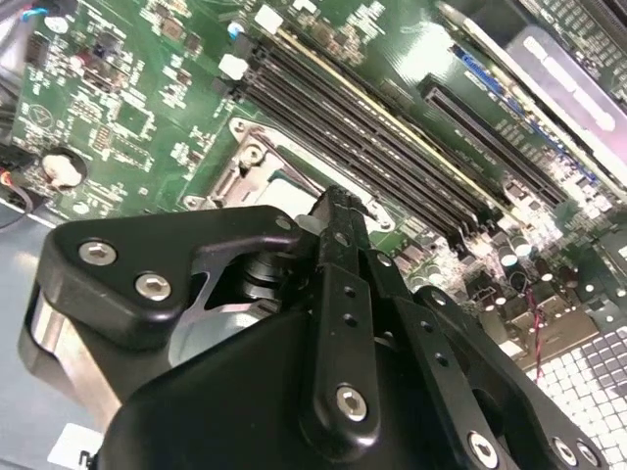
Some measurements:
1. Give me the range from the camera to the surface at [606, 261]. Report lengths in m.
0.200 metres
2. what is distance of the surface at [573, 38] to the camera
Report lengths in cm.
15.2 centimetres
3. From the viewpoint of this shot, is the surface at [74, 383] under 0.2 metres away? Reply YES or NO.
YES
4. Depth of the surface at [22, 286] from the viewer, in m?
0.200 metres
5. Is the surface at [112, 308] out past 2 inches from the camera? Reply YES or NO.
YES
